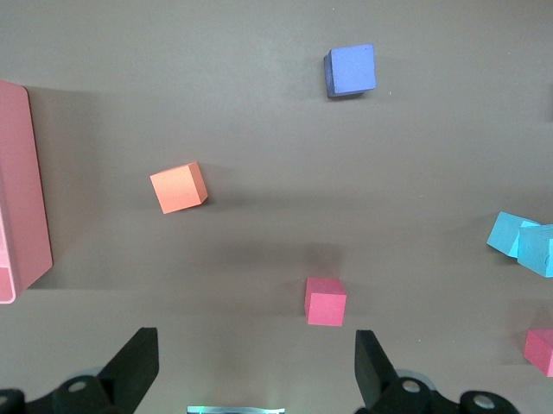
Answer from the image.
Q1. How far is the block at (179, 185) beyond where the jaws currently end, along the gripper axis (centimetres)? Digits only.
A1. 33

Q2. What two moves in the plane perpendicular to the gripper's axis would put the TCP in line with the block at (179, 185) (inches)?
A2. left by 5, then up by 3

